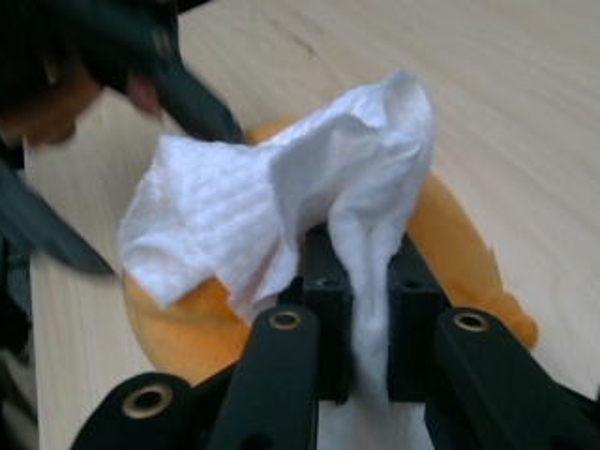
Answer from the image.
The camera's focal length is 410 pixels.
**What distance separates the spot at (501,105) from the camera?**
26.7 cm.

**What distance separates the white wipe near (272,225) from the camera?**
9.2 cm.

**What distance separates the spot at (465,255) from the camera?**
11.9 cm.

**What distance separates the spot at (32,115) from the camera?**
17.1 cm.

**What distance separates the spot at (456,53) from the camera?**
31.5 cm.

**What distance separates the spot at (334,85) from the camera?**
32.4 cm.

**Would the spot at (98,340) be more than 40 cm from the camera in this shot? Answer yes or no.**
No.

